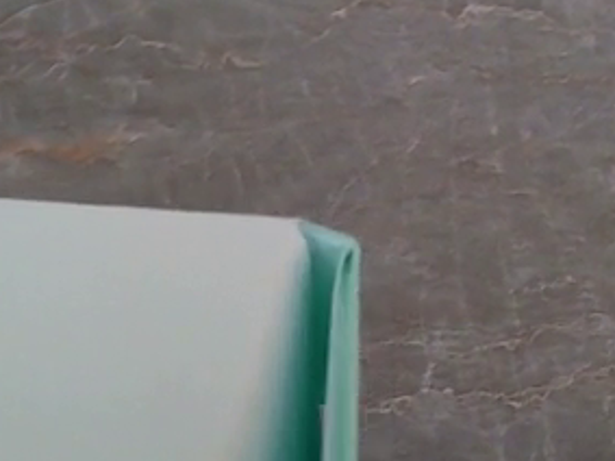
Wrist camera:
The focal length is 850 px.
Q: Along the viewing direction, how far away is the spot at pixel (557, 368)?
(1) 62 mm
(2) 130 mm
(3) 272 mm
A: (3)
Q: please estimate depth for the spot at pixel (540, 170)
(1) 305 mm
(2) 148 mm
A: (1)
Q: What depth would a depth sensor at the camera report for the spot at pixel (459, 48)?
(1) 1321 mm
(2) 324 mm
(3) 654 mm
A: (2)
